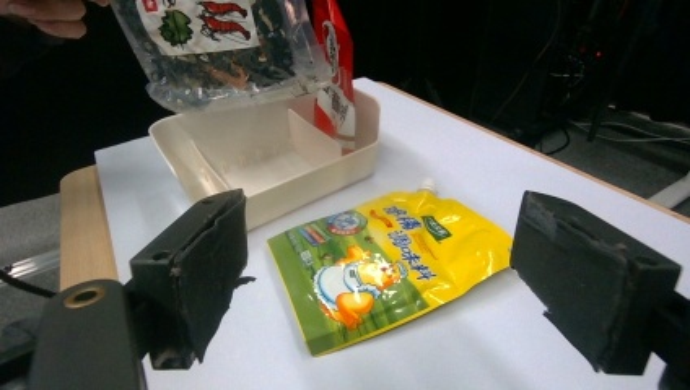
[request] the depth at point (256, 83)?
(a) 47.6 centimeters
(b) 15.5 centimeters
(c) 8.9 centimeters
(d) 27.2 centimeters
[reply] d
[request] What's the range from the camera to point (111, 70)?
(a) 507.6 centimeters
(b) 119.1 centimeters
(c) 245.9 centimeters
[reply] b
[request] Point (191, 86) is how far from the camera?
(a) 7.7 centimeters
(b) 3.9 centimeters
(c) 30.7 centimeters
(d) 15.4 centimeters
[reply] c
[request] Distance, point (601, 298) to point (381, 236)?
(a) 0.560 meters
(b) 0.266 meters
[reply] b
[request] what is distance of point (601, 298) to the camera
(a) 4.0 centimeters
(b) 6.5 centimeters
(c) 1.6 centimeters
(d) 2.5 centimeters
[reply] b
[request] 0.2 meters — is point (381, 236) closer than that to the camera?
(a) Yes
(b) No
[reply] b
